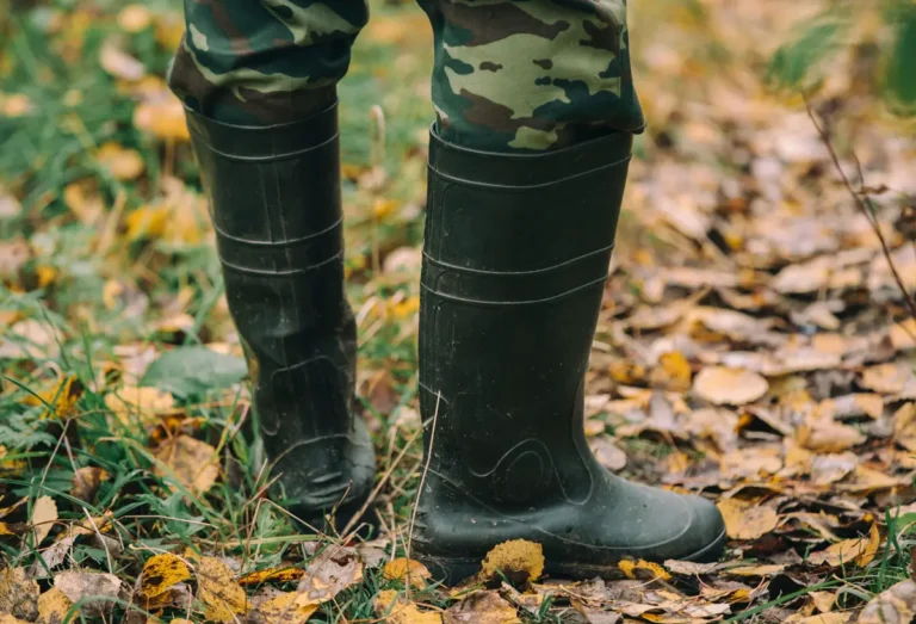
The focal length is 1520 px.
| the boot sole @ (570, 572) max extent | 0.3 m. |
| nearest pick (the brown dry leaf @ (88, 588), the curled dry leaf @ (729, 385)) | The brown dry leaf. |
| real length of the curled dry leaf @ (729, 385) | 0.1 m. |
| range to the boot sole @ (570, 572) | 1.4 m. |
